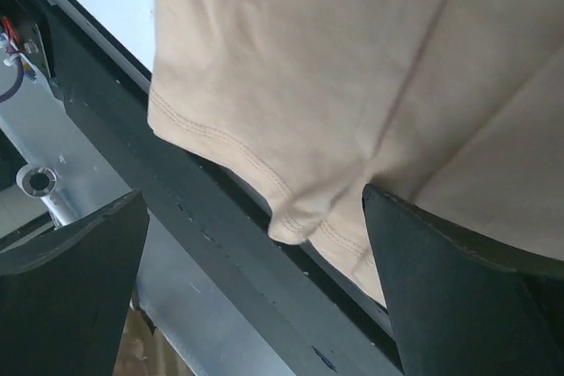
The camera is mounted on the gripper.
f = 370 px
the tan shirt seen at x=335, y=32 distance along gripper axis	3 cm.
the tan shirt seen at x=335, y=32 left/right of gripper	Right.
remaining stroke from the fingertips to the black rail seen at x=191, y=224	7 cm.
